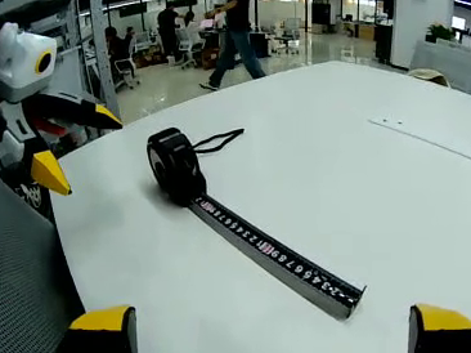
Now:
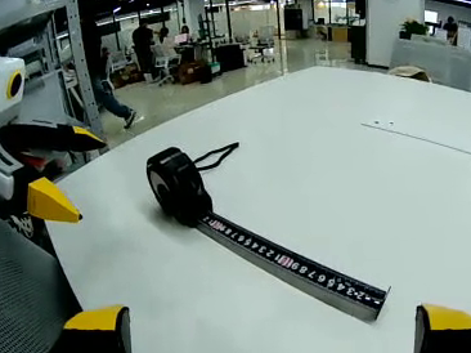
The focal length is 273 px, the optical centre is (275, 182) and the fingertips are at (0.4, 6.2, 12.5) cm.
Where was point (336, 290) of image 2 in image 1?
[311, 283]
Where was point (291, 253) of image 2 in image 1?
[273, 240]
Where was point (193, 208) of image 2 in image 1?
[187, 187]
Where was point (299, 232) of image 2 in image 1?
[292, 223]
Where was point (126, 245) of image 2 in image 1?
[122, 220]
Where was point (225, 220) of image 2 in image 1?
[216, 203]
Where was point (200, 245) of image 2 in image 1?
[190, 225]
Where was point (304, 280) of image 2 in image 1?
[281, 269]
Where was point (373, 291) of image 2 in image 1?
[348, 289]
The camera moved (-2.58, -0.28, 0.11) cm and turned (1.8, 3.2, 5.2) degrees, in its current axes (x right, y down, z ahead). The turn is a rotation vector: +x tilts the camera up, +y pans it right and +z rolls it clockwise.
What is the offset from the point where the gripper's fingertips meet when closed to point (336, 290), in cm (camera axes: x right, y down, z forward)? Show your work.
Same point in image 1: (311, 283)
Lens distortion: small
Without the rotation = (311, 283) rotated by (-1.8, -3.2, -5.2) degrees = (305, 289)
Shift in x = 305 - 336 = -31 px
Pixels from centre = 305 - 275 = 30 px
Depth = (focal length * move right - pixels from centre * move ahead) / shift = (273 * (-2.58) - 30 * 0.11) / (-31) = (-704.34 - 3.3) / (-31) = -707.64 / (-31) = 22.8 cm
Right of the camera: about 5.5 cm
Down from the camera: about 9.8 cm
From the fingertips = (right, down, depth) - fingertips = (5.5, 9.8, 22.8) - (0.4, 6.2, 12.5) = (5.1, 3.6, 10.3) cm
If I closed now, would that point be between the fingertips? no
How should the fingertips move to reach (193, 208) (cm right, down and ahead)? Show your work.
Same point in image 1: (187, 187)
Lens distortion: small
Without the rotation = (187, 187) rotated by (-1.8, -3.2, -5.2) degrees = (171, 205)
Shift in x = 171 - 193 = -22 px
Pixels from centre = 171 - 275 = -104 px
Depth = (focal length * move right - pixels from centre * move ahead) / shift = (273 * (-2.58) - (-104) * 0.11) / (-22) = (-704.34 - (-11.44)) / (-22) = -692.9 / (-22) = 31.5 cm
Right of the camera: about -9.7 cm
Down from the camera: about 3.1 cm
From the fingertips = (right, down, depth) - fingertips = (-9.7, 3.1, 31.5) - (0.4, 6.2, 12.5) = (-10.1, -3.1, 19.0) cm
If I closed now, would that point be between the fingertips? no
